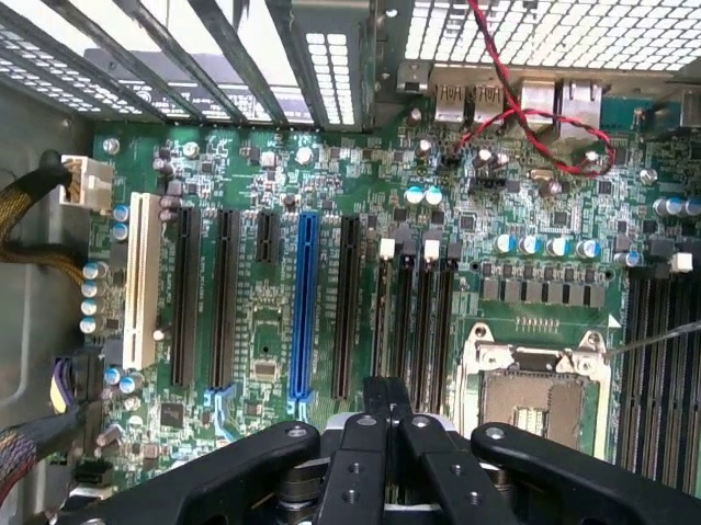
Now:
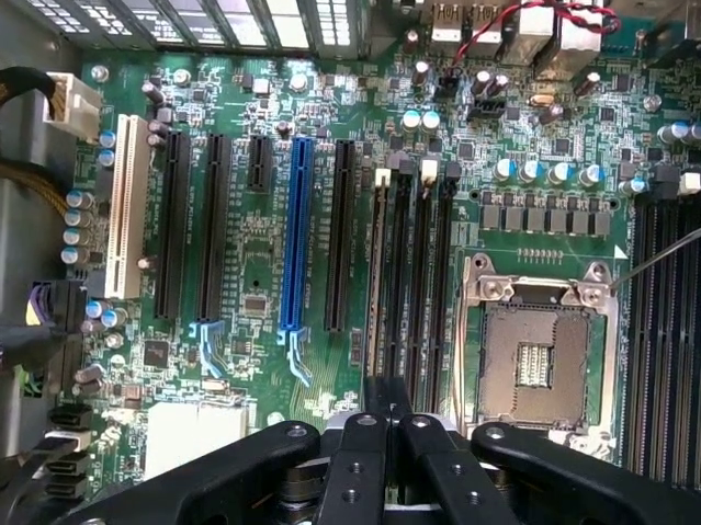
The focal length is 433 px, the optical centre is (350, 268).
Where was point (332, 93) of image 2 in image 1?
[338, 166]
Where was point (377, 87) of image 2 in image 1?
[381, 159]
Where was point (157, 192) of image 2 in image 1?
[169, 262]
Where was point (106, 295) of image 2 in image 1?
[125, 366]
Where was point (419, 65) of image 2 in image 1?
[422, 142]
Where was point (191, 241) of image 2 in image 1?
[203, 309]
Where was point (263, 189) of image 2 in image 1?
[272, 262]
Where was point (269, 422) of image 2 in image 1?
hidden
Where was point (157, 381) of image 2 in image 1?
[173, 441]
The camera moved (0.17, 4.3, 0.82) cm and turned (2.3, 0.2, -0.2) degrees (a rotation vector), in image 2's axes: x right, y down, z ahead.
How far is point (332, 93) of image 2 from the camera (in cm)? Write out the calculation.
In image 1: (338, 166)
Lens distortion: small
Without the rotation = (338, 166) rotated by (-2.3, -0.2, 0.2) degrees = (337, 184)
Disparity in y = 184 - 93 = 91 px
Pixels from centre = 184 - 268 = -84 px
Depth = (focal length × move down - pixels from centre × move ahead) / disparity = (433 × 4.3 - (-84) × 0.82) / 91 = (1861.9 - (-68.88)) / 91 = 1930.78 / 91 = 21.2 cm
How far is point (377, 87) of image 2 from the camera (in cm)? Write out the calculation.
In image 1: (381, 159)
Lens distortion: small
Without the rotation = (381, 159) rotated by (-2.3, -0.2, 0.2) degrees = (380, 177)
Disparity in y = 177 - 87 = 90 px
Pixels from centre = 177 - 268 = -91 px
Depth = (focal length × move down - pixels from centre × move ahead) / disparity = (433 × 4.3 - (-91) × 0.82) / 90 = (1861.9 - (-74.62)) / 90 = 1936.52 / 90 = 21.5 cm
